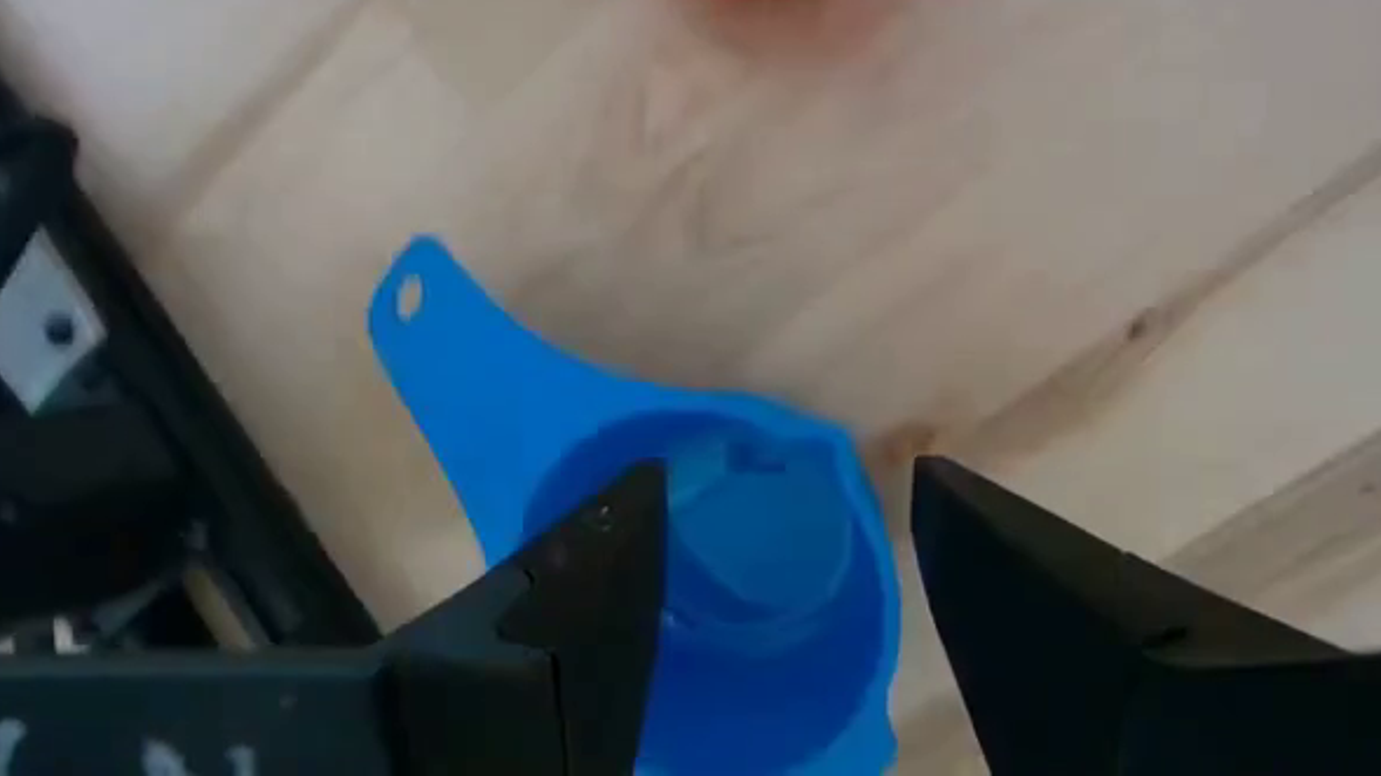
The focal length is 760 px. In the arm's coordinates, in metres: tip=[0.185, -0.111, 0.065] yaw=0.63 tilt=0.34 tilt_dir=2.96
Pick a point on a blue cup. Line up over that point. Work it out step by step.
Blue cup: at (735, 554)
Where the gripper would land: (832, 410)
Offset right in the image ≈ -0.022 m
Offset up in the image ≈ -0.035 m
Image right, in the arm's axes = (cos(yaw), sin(yaw)) = (cos(0.63), sin(0.63)) = (0.808, 0.589)
Image up, in the arm's axes = (-sin(yaw), cos(yaw)) = (-0.589, 0.808)
Move = offset right × image right + offset up × image up = -0.022 × (0.808, 0.589) + (-0.035) × (-0.589, 0.808) = (0.003, -0.041) m
Goal = tip + move = (0.185, -0.111) + (0.003, -0.041) = (0.188, -0.152) m
Distance to move = √(0.003² + (-0.041)²) = 0.041 m
Lined up before the move (within 0.02 m)? 0.041 ≥ 0.02, so no
